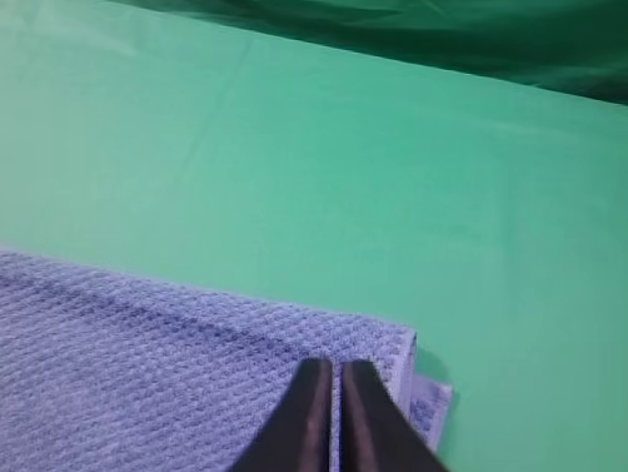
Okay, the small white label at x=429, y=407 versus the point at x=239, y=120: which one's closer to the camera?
the small white label at x=429, y=407
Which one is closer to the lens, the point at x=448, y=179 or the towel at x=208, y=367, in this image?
the towel at x=208, y=367
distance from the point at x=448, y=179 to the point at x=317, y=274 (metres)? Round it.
0.13 m
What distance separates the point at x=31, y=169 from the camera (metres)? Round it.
0.52 m
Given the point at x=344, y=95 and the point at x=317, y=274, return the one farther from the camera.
the point at x=344, y=95
